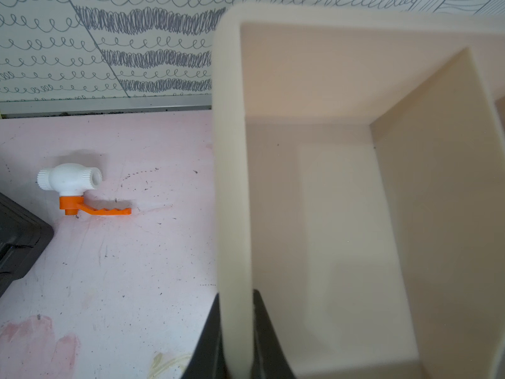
Distance from the claw tips to the orange lever at <72, 203> is estimated at 12.0 in.
